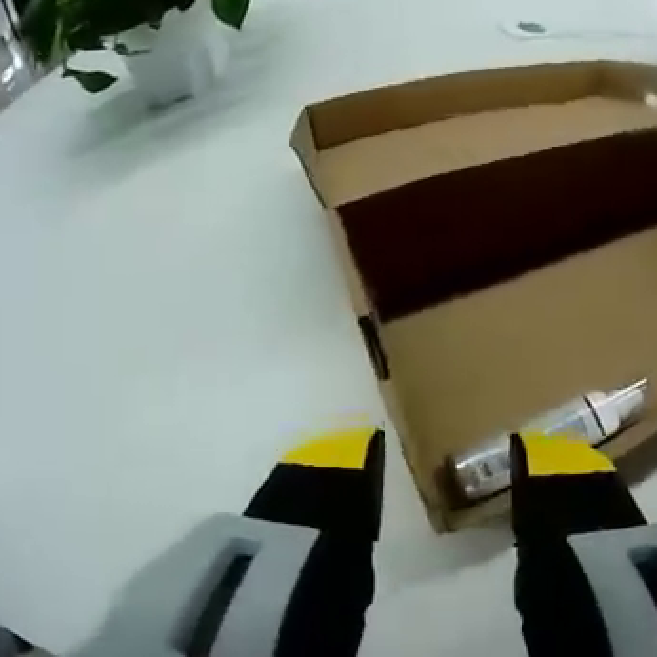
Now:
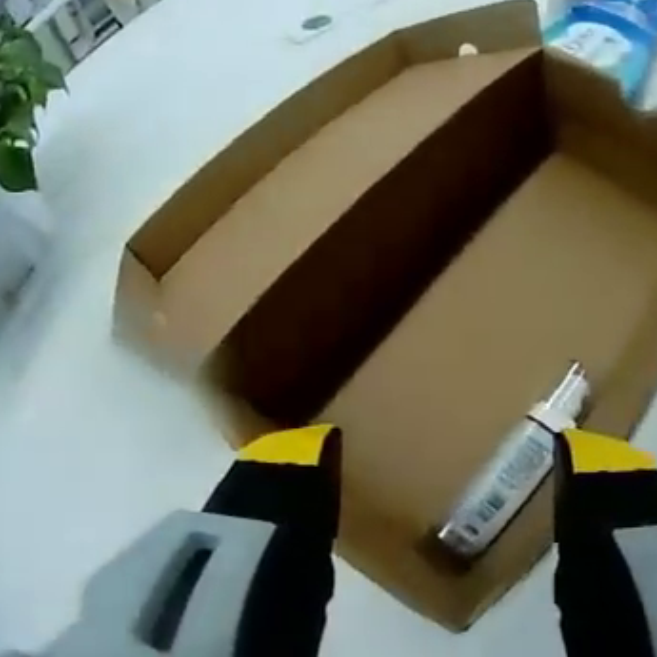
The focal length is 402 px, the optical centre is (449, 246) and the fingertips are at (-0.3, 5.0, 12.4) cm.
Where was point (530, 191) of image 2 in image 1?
[654, 236]
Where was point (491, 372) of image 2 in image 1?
[566, 354]
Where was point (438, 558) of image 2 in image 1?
[442, 487]
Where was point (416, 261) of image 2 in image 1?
[541, 241]
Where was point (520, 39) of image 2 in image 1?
out of view
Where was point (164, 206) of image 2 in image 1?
[352, 96]
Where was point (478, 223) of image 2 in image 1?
[600, 242]
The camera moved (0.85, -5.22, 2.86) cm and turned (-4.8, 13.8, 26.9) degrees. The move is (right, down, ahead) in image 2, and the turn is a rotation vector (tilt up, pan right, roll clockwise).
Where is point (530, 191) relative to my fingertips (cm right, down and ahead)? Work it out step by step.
In image 1: (654, 236)
Lens distortion: too large to triangulate
Estimated depth ~ 29.4 cm
Right of the camera ~ 6.0 cm
Down from the camera ~ -4.2 cm
Offset = (right, down, depth) - fingertips = (6.0, -4.2, 29.4) - (-0.3, 5.0, 12.4) = (6.3, -9.2, 17.0) cm
Is that point where the fingertips would close? no
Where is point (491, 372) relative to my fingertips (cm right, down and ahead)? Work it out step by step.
In image 1: (566, 354)
Lens distortion: small
Corrected for the turn = (566, 354) rotated by (4.8, -13.8, -26.9) degrees = (494, 277)
Shift in y = 277 - 372 = -95 px
Pixels from centre = 277 - 246 = 31 px
Depth = (focal length * move down - pixels from centre * move ahead) / shift = (402 * (-5.22) - 31 * 2.86) / (-95) = (-2098.44 - 88.66) / (-95) = -2187.1 / (-95) = 23.0 cm
Right of the camera ~ 2.5 cm
Down from the camera ~ 7.5 cm
Offset = (right, down, depth) - fingertips = (2.5, 7.5, 23.0) - (-0.3, 5.0, 12.4) = (2.8, 2.5, 10.6) cm
Is that point where the fingertips would close? no
